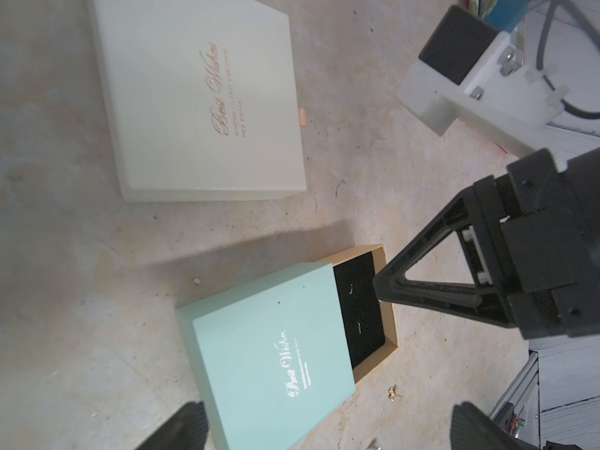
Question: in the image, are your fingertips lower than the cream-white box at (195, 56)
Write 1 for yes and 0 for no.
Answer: 1.

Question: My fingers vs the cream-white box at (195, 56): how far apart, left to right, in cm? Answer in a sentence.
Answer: The off-center distance of the cream-white box at (195, 56) from the gripper centerline is 5.8cm left.

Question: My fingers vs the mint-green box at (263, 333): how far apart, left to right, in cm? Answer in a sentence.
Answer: The off-center distance of the mint-green box at (263, 333) from the gripper centerline is 3.1cm left.

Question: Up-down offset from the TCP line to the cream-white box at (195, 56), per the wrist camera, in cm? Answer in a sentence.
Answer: To bring the jaws onto the cream-white box at (195, 56) vertically in the wrist view, the gripper should travel 10.8cm up.

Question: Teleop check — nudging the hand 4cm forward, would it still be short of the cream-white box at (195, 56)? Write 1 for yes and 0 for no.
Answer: 1

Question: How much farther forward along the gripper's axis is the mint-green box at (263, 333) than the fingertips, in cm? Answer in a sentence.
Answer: The forward distance from the fingertips along the tool axis to the mint-green box at (263, 333) is 5.3cm.

